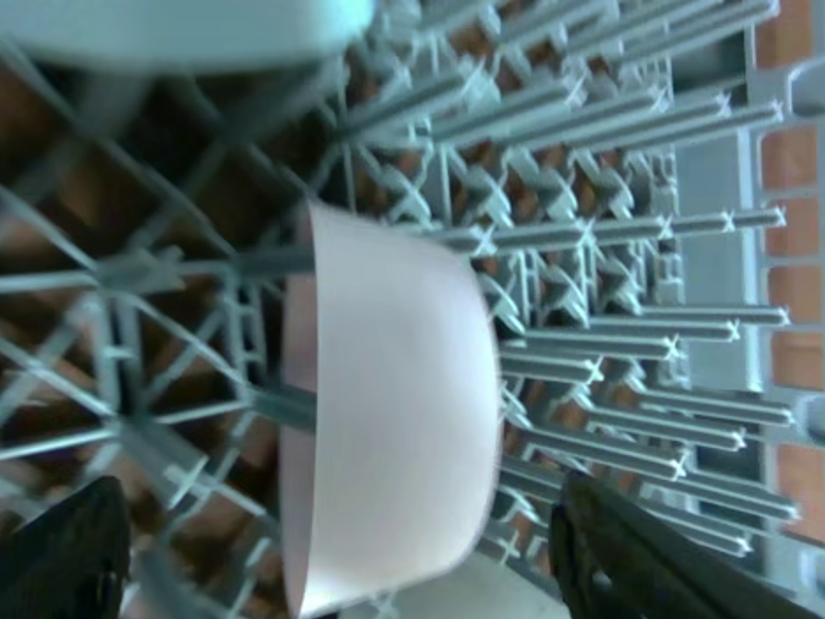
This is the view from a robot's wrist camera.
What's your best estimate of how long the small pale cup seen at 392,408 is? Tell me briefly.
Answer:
It's about 94 mm long.
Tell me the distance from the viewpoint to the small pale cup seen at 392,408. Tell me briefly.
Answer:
That's 131 mm.
